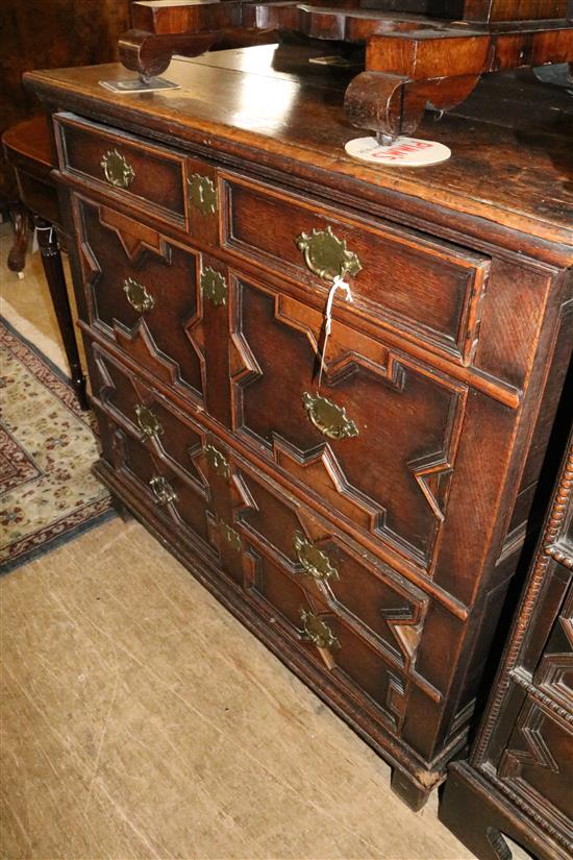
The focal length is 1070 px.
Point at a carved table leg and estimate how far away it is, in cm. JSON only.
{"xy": [61, 303], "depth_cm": 250.2}
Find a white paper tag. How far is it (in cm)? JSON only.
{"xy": [398, 151], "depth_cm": 126.5}
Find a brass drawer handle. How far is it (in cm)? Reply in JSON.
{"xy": [327, 254], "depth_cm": 132.1}
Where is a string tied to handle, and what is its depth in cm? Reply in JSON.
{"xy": [328, 315], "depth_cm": 132.2}
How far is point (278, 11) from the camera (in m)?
1.551
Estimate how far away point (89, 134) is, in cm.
165.7
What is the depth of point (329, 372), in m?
1.412
